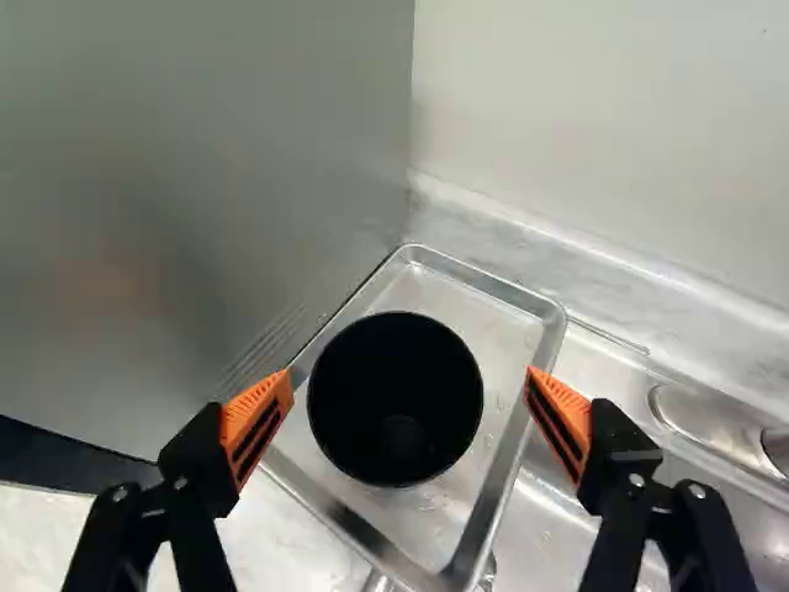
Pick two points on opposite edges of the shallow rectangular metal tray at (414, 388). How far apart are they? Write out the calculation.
Actual size ≈ 33.2 cm
Edge pixels: (357, 547), (461, 262)
Size in the image = √((461 − 357)² + (547 − 262)²) = 303 px
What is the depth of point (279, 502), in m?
0.256
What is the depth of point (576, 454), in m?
0.125
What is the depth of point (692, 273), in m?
0.312
